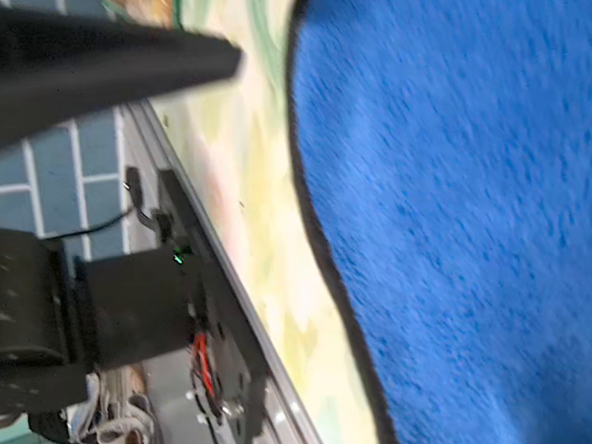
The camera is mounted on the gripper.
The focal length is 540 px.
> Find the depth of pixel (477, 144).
10.1 centimeters or so.
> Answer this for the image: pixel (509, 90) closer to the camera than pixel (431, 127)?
yes
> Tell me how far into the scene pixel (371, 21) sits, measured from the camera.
It's 12.4 centimeters away.
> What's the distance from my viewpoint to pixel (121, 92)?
The camera is 12.1 centimeters from pixel (121, 92).
